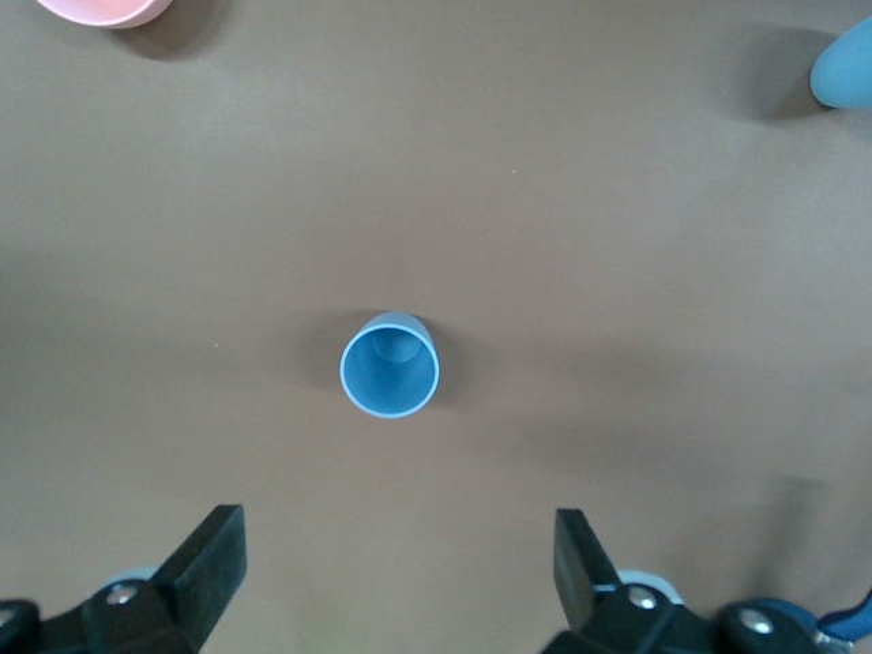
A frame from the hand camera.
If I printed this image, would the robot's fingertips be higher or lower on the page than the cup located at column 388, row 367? Lower.
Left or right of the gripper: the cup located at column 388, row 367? Left.
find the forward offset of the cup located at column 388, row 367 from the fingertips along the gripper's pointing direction 355 mm.
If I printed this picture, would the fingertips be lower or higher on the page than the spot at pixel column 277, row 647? Higher.
